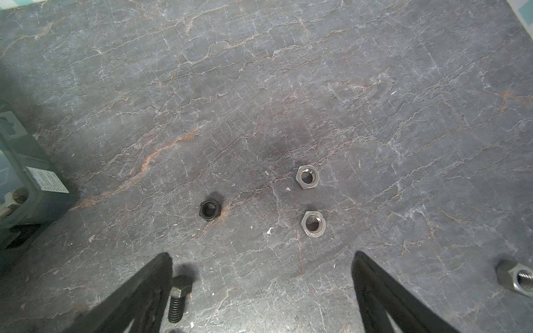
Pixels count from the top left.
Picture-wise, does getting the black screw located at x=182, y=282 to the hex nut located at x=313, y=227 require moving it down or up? up
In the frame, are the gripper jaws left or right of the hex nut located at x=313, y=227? left
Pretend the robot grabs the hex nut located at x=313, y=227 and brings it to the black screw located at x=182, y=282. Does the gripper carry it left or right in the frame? left
